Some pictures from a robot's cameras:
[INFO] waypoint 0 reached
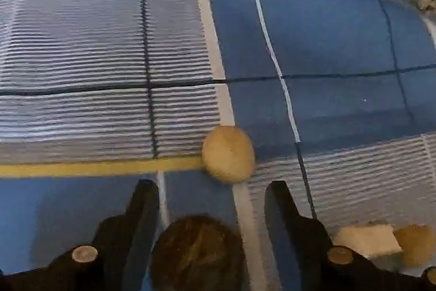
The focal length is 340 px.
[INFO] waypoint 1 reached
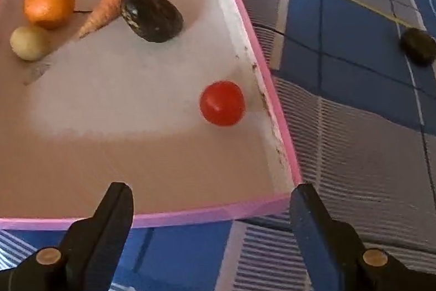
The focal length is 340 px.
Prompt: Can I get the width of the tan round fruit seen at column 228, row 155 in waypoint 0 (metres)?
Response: 0.026 m.

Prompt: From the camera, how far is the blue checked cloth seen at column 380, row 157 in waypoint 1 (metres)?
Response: 0.206 m.

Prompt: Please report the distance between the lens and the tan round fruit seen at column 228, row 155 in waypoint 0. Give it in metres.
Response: 0.161 m.

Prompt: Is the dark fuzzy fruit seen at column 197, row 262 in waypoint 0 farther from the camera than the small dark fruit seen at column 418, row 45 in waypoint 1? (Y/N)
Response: N.

